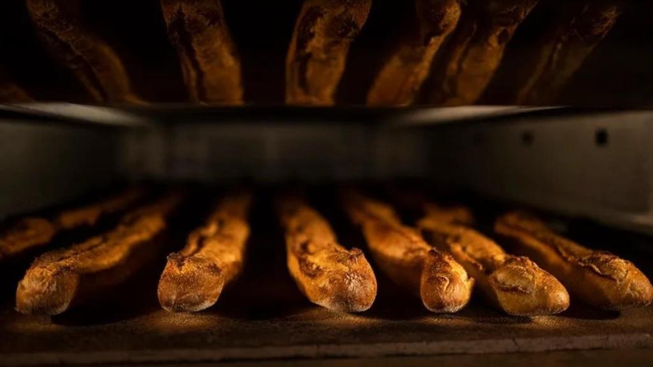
Does the width of the baked bread loaf seen at (92,262) exceed 0.08 m? Return a boolean. Answer: false
